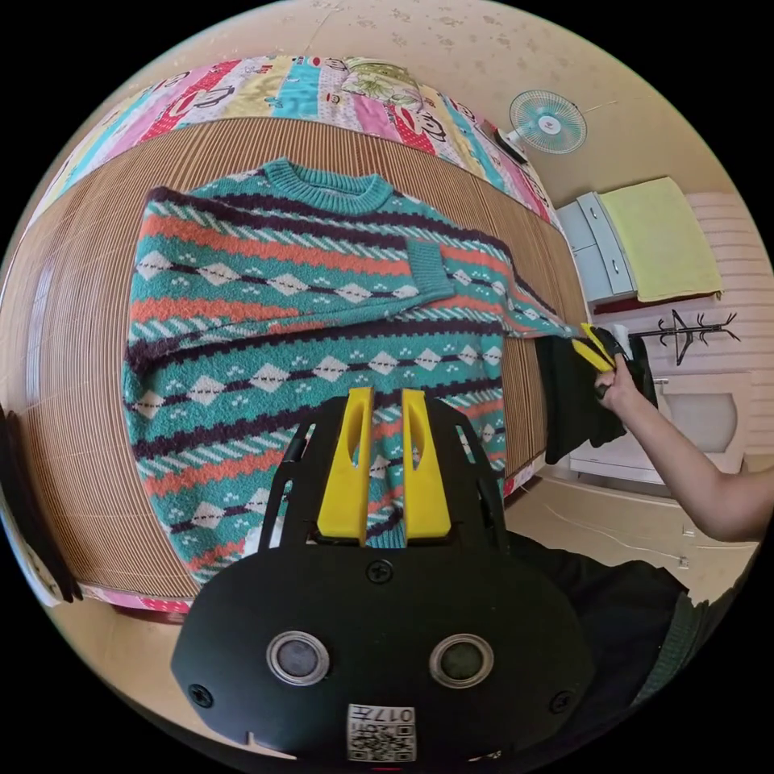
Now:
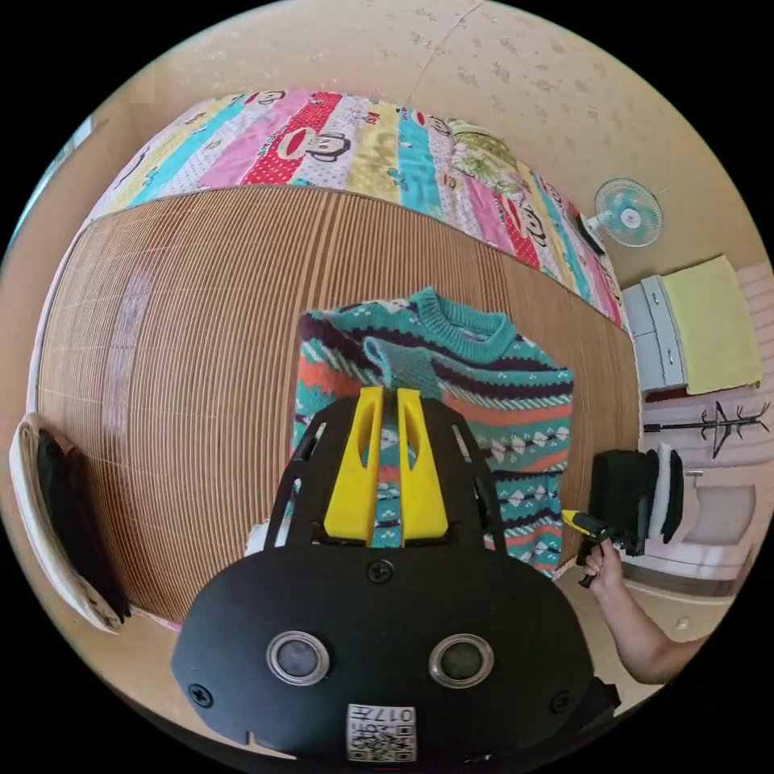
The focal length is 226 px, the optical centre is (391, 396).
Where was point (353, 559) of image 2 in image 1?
on the gripper
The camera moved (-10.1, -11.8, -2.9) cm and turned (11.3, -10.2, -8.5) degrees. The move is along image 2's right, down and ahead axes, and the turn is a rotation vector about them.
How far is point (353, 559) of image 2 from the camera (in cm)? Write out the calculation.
Same point in image 1: it moves with the camera, so can't triangulate
Depth by eye ~ 4.9 cm
